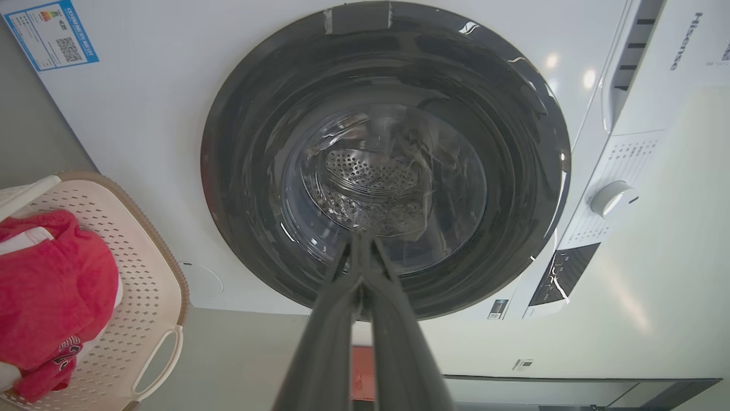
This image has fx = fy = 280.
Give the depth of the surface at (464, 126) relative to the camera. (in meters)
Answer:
0.335
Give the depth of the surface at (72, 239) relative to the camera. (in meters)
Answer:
0.347
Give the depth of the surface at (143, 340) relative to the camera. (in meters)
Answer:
0.425
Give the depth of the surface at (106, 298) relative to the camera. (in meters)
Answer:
0.378
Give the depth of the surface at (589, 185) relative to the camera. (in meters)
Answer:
0.357
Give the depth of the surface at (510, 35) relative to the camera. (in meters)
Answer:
0.273
